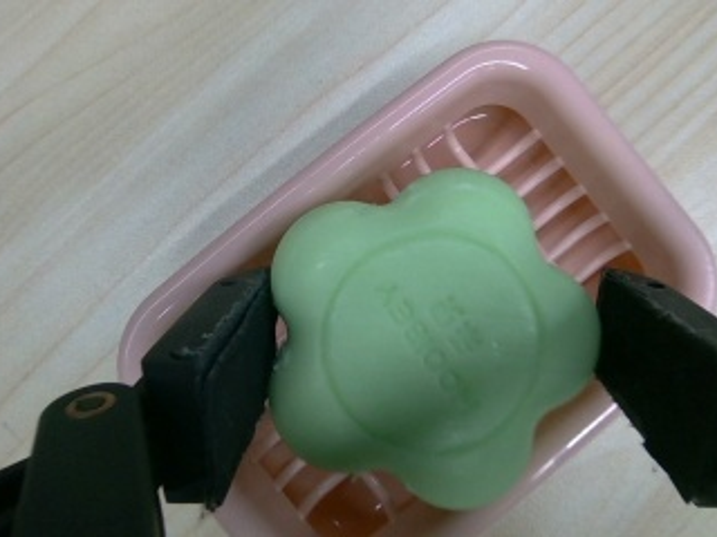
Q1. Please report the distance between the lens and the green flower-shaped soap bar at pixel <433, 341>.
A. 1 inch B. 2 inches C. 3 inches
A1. C

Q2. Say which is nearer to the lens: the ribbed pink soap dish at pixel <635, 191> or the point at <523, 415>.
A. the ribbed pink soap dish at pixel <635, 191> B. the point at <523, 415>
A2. B

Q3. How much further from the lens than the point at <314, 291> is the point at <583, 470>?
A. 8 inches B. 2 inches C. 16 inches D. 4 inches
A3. B

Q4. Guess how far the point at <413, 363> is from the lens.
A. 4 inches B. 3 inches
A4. B

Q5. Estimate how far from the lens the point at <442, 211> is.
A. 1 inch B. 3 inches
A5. B

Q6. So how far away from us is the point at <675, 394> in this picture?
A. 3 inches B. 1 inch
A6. A

